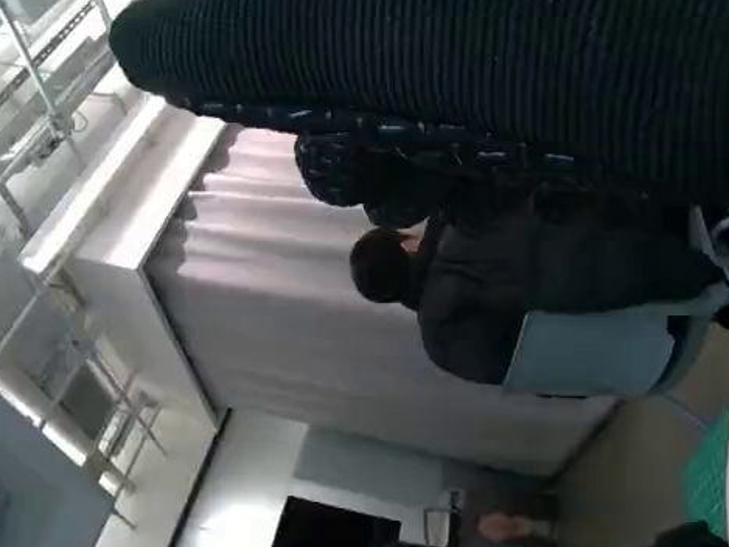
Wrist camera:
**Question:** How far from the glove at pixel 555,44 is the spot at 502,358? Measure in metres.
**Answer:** Roughly 1.241 m.

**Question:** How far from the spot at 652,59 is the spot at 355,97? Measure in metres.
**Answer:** Roughly 0.030 m.

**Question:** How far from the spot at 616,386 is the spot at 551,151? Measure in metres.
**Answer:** Roughly 1.345 m.

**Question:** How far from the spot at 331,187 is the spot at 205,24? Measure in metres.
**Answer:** Roughly 0.031 m.

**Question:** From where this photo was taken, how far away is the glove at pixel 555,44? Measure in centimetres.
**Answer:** Roughly 5.8 cm.

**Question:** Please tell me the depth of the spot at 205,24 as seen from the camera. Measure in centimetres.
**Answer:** Roughly 7.4 cm.

